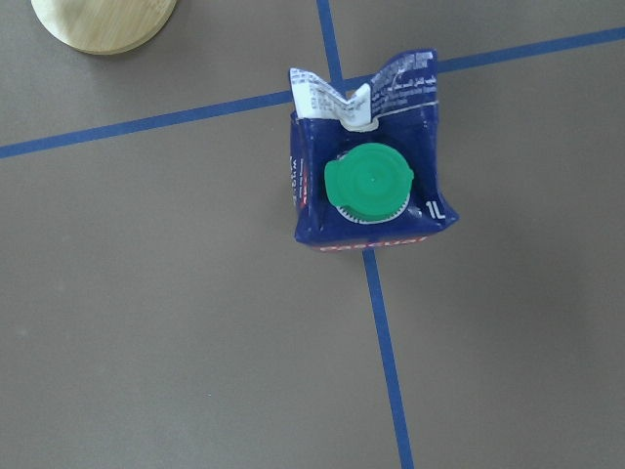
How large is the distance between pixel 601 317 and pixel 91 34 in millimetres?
479

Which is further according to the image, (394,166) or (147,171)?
(147,171)

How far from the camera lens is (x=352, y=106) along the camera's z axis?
179 millimetres

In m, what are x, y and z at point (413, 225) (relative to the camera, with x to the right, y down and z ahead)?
(0.042, -0.005, 0.191)

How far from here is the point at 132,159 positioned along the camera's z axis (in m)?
0.385

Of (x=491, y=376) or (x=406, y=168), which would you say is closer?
(x=406, y=168)

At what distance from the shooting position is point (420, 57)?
177 mm

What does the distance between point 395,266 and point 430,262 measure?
0.092ft

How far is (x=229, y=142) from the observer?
382mm

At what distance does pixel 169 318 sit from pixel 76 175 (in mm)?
145

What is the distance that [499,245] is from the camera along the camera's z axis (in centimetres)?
37.2

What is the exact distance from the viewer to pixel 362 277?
0.376m

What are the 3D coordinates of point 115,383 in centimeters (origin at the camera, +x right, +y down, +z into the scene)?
(-16.7, 12.4, 38.4)

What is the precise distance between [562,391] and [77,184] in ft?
1.439

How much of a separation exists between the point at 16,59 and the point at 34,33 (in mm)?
27

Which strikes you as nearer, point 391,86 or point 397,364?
point 391,86

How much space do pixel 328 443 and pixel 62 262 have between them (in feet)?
0.889

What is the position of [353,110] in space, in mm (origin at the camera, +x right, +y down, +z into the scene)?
(16, -50, 181)

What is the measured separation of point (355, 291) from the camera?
1.235 feet

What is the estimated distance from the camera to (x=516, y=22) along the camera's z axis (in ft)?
1.225

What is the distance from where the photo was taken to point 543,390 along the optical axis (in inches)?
14.56
